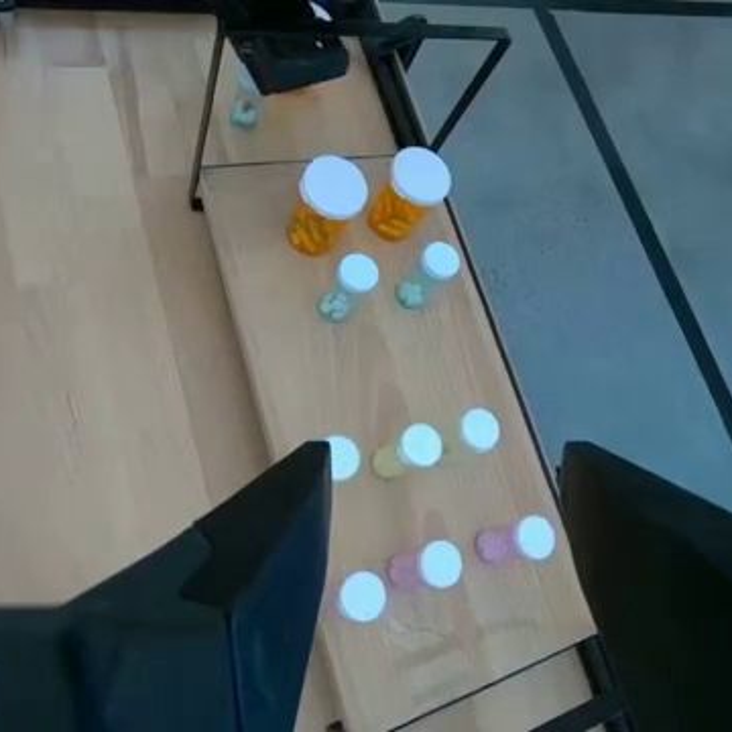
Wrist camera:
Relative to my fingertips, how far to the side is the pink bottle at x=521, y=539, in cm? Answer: right by 8.1cm
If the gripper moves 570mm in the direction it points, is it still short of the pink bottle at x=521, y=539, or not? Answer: no
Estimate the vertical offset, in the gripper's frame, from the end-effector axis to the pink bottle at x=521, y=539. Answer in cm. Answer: down by 19.1cm
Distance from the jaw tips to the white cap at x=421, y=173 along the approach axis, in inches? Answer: 15.4in
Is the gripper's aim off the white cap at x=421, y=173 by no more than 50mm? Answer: yes
